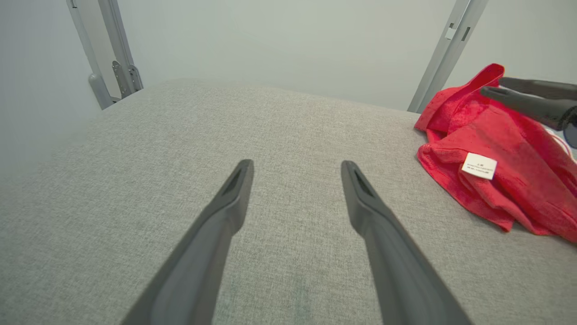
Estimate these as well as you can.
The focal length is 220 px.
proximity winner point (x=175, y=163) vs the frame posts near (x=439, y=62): Point (x=175, y=163)
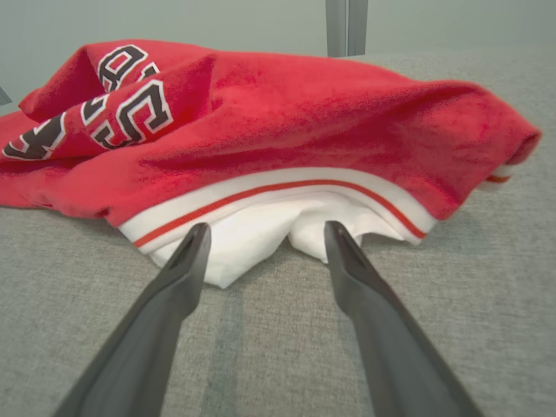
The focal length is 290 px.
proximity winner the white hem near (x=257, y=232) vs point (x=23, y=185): The white hem near (x=257, y=232)
